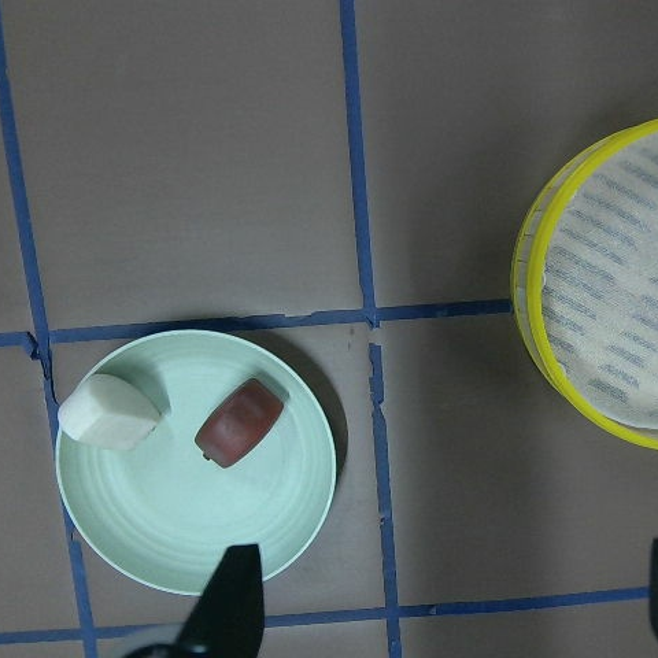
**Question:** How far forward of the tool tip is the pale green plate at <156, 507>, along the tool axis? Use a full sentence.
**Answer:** For the fingertips to be even with the pale green plate at <156, 507>, the arm must advance 12.2 inches.

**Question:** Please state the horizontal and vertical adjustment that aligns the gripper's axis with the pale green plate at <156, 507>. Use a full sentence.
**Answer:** The alignment correction needed for the pale green plate at <156, 507> in the gripper's frame is 7.9 inches to the left and 4.4 inches down.

